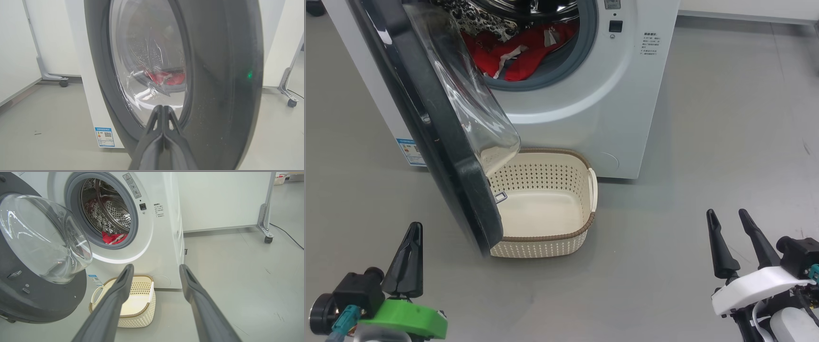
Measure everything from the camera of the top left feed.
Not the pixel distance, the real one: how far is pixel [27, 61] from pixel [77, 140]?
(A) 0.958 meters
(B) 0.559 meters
B

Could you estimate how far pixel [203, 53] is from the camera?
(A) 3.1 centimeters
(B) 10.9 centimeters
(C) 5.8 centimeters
B

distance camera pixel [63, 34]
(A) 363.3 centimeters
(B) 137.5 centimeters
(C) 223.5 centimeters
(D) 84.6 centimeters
D

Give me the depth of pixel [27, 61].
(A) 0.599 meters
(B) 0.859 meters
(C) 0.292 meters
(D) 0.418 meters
B

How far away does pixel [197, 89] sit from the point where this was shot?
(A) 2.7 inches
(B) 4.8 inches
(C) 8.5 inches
B

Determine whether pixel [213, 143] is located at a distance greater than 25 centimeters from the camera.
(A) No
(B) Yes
A

